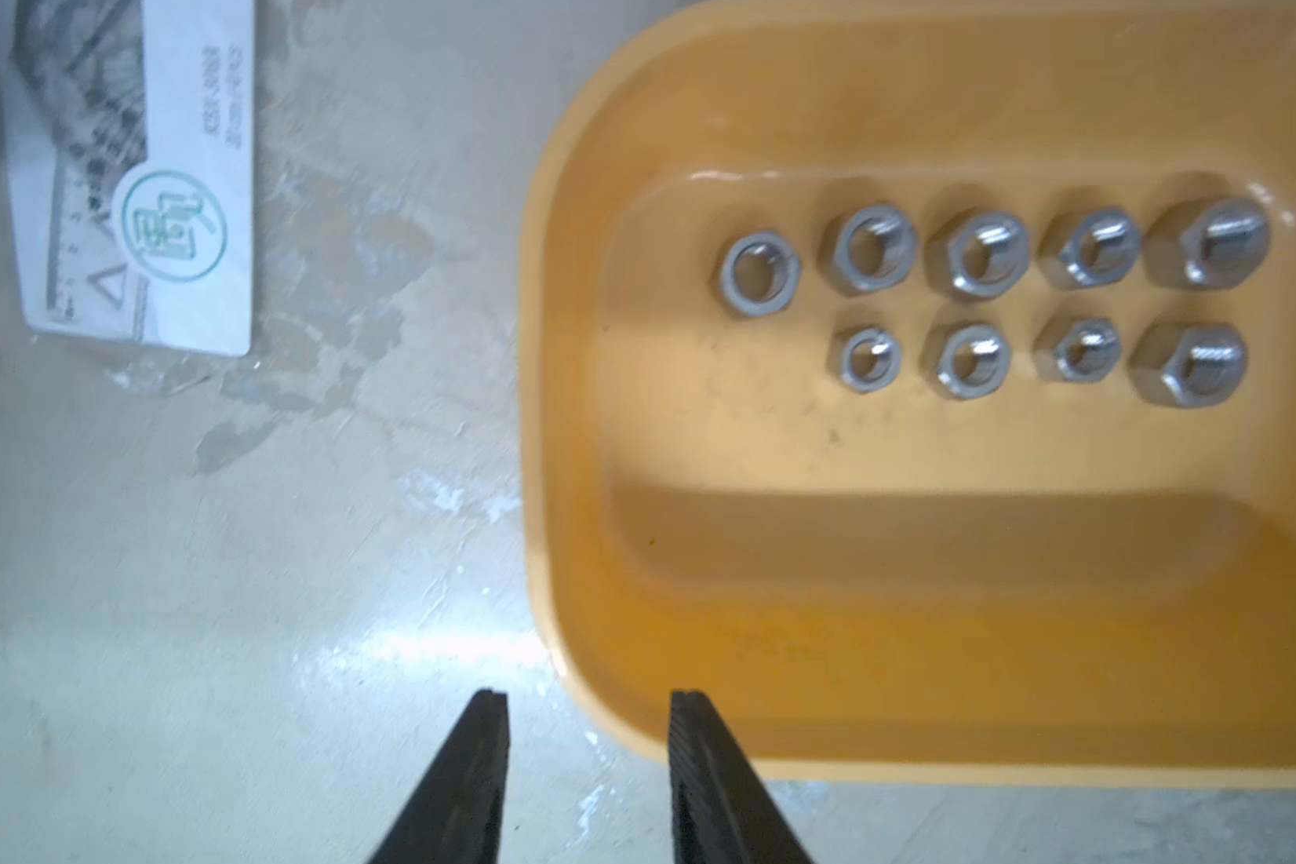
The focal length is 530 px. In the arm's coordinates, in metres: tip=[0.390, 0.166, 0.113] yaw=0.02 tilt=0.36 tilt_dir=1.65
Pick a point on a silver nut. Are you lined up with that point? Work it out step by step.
Silver nut: pixel (1191, 359)
Spot straight below the gripper: (595, 593)
Offset right in the image ≈ 0.185 m
Offset up in the image ≈ 0.063 m
Image right, in the arm's axes = (cos(yaw), sin(yaw)) = (cos(0.02), sin(0.02)) = (1.000, 0.020)
Image up, in the arm's axes = (-sin(yaw), cos(yaw)) = (-0.020, 1.000)
Move = offset right · image right + offset up · image up = 0.185 · (1.000, 0.020) + 0.063 · (-0.020, 1.000) = (0.184, 0.067) m
Goal = tip + move = (0.390, 0.166) + (0.184, 0.067) = (0.574, 0.233) m
Distance to move = √(0.184² + 0.067²) = 0.196 m
Lined up (within 0.02 m)? 0.196 ≥ 0.02, so no
